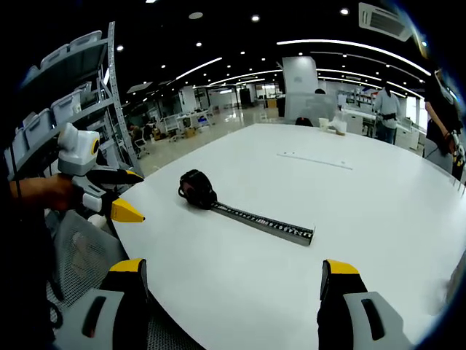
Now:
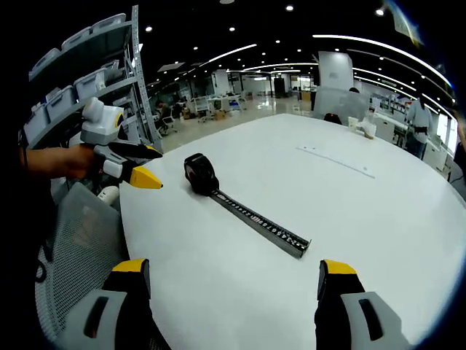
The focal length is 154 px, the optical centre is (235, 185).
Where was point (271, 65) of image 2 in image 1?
[236, 76]
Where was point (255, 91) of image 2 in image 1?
[221, 104]
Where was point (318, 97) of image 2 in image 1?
[287, 103]
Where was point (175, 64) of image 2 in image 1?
[144, 84]
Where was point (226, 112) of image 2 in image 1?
[196, 129]
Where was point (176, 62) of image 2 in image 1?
[144, 82]
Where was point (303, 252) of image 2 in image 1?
[311, 240]
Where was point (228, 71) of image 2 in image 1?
[194, 87]
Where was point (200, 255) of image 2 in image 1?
[219, 263]
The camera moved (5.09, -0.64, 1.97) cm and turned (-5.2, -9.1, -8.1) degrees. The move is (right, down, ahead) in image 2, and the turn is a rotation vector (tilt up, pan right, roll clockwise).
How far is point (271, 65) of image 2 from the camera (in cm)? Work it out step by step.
Same point in image 1: (236, 76)
Lens distortion: too large to triangulate
Estimated depth ≈ 450.9 cm
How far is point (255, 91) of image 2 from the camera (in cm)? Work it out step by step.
Same point in image 1: (221, 104)
Lens distortion: too large to triangulate
Estimated depth ≈ 494.7 cm
